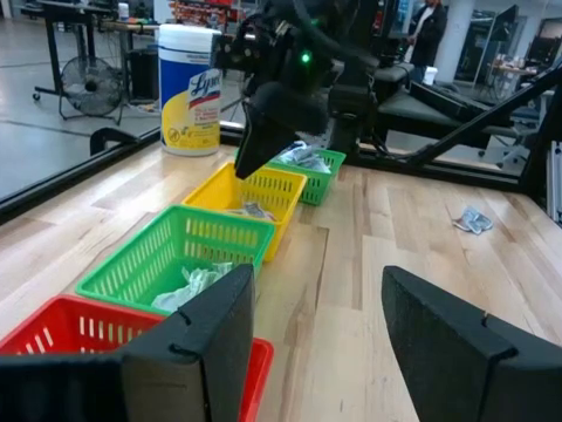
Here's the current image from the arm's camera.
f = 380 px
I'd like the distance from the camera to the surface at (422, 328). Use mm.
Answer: The depth is 81 millimeters.
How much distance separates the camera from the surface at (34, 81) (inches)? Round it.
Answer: 155 inches.
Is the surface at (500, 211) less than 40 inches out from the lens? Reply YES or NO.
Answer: YES
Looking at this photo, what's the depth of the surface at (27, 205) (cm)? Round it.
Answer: Approximately 48 centimeters.
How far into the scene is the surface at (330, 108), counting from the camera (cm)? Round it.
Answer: Roughly 73 centimeters from the viewpoint.
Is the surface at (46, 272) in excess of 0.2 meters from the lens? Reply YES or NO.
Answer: YES
